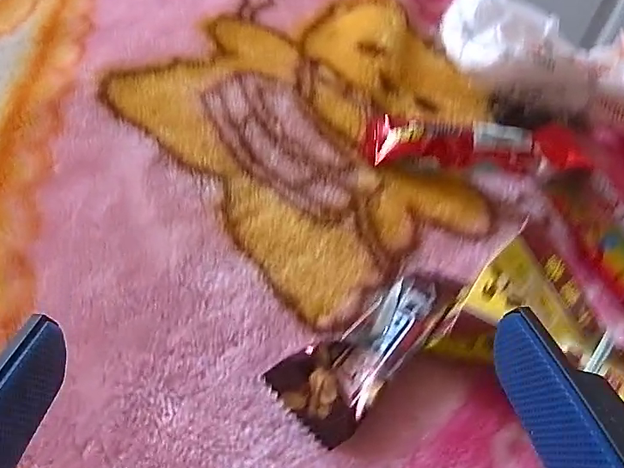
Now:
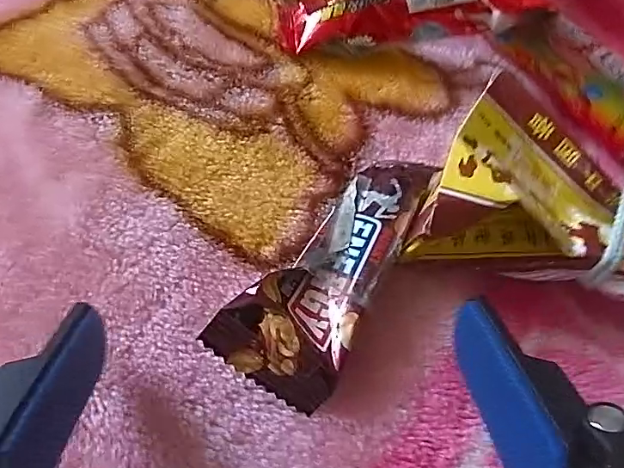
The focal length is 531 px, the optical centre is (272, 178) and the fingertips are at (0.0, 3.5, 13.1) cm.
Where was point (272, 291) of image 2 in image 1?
[323, 352]
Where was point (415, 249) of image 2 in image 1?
[436, 345]
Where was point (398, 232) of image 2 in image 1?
[425, 329]
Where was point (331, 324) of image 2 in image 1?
[361, 387]
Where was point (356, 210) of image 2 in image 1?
[397, 304]
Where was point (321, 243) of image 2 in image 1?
[366, 324]
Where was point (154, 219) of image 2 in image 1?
[239, 276]
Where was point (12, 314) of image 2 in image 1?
[112, 325]
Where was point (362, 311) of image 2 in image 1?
[386, 382]
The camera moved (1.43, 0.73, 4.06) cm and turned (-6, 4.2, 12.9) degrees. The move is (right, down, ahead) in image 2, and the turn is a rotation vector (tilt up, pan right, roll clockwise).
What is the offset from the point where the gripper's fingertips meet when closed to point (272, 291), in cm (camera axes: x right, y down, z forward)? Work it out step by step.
In image 1: (323, 352)
Lens distortion: too large to triangulate
Estimated depth ≈ 12.5 cm
Right of the camera = (x − centre x) × depth / focal length = (272 − 272) × 12.5 / 531 = 0.0 cm
Down from the camera = (y − centre y) × depth / focal length = (291 − 178) × 12.5 / 531 = 2.7 cm
Offset = (right, down, depth) − fingertips = (0.0, 2.7, 12.5) − (0.0, 3.5, 13.1) = (0.0, -0.8, -0.6) cm
Would the fingertips close on that exact spot? yes
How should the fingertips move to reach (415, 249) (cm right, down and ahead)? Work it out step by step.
In image 1: (436, 345)
Lens distortion: too large to triangulate
Estimated depth ≈ 13.4 cm
Right of the camera = (x − centre x) × depth / focal length = (415 − 272) × 13.4 / 531 = 3.6 cm
Down from the camera = (y − centre y) × depth / focal length = (249 − 178) × 13.4 / 531 = 1.8 cm
Offset = (right, down, depth) − fingertips = (3.6, 1.8, 13.4) − (0.0, 3.5, 13.1) = (3.6, -1.7, 0.3) cm
Would the fingertips close on that exact spot? maybe
